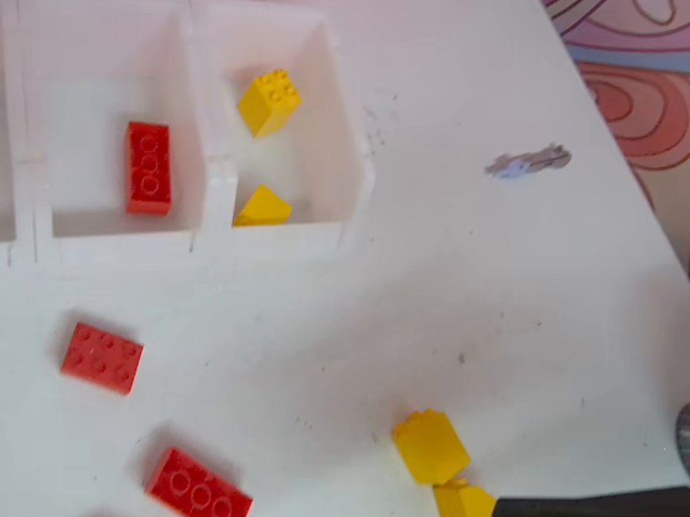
Range to pixel (x=689, y=317)? (in centimetres)
Answer:
66.9
checking depth order, pixel (x=80, y=456) or pixel (x=429, y=304) nearer the camera?
Answer:
pixel (x=80, y=456)
How far is pixel (x=602, y=300) from me, looking through this camera? (in centimetres)
Answer:
61.8
Please report the distance between the lens and pixel (x=687, y=310). (in centimetres)
Answer:
67.2
